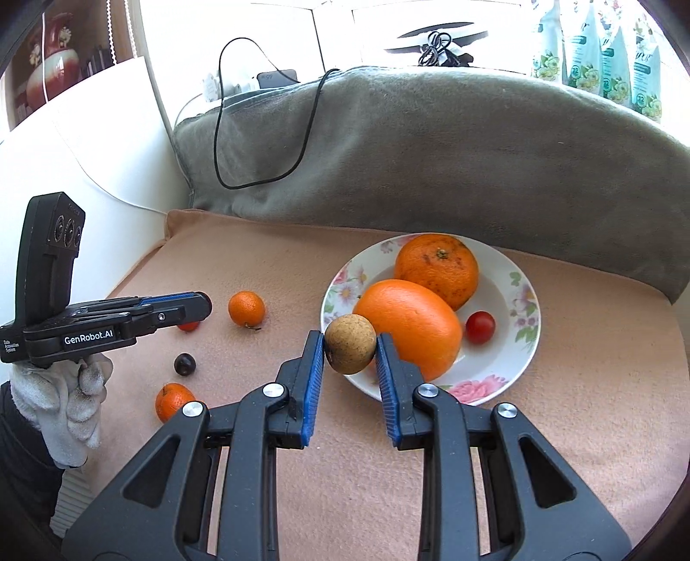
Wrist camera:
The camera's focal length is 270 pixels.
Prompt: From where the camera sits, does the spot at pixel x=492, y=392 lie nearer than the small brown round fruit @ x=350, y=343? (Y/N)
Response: N.

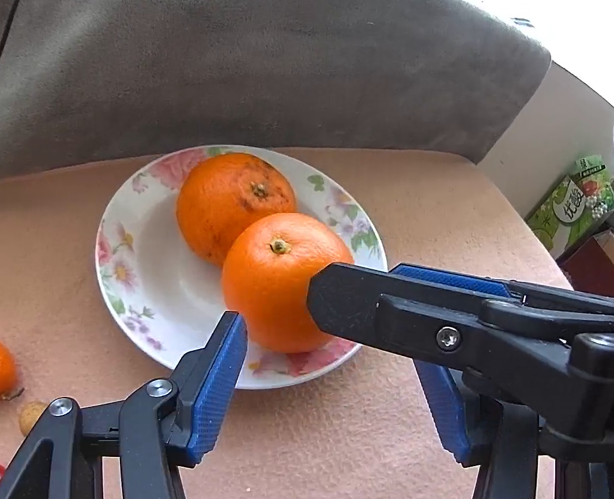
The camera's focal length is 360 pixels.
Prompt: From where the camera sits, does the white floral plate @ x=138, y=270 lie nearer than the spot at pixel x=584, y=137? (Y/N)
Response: Y.

